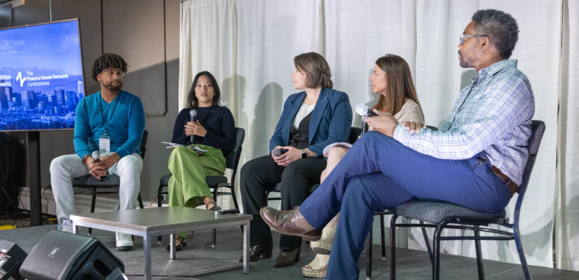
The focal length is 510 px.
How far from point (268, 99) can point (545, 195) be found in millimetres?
2224

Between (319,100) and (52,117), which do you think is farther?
(52,117)

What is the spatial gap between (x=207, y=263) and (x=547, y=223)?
1874 millimetres

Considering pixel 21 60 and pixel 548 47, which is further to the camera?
pixel 21 60

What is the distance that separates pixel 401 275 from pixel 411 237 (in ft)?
2.68

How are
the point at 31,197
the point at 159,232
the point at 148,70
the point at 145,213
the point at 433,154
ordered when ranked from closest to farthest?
the point at 433,154 < the point at 159,232 < the point at 145,213 < the point at 31,197 < the point at 148,70

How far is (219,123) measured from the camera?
358 centimetres

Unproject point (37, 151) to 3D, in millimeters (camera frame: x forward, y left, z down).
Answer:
(4301, 2143, 96)

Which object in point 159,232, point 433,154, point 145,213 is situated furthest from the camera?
point 145,213

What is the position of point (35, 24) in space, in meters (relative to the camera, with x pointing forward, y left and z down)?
(4.54, 2.27, -1.03)

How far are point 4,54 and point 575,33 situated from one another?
455 centimetres

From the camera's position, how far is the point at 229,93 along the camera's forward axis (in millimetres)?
4457

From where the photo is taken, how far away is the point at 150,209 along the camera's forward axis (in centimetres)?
284

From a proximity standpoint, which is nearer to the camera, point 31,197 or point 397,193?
point 397,193

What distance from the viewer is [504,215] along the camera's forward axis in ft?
5.81

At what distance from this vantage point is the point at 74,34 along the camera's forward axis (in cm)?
435

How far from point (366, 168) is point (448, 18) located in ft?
5.46

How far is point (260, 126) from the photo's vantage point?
4.26 meters

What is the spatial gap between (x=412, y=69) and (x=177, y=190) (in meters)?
1.68

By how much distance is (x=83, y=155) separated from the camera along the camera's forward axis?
11.6 feet

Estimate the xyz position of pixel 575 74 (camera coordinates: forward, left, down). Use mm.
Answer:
(2623, -1483, -340)

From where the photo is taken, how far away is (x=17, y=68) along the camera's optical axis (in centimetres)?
458

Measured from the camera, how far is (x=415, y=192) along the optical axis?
181 cm
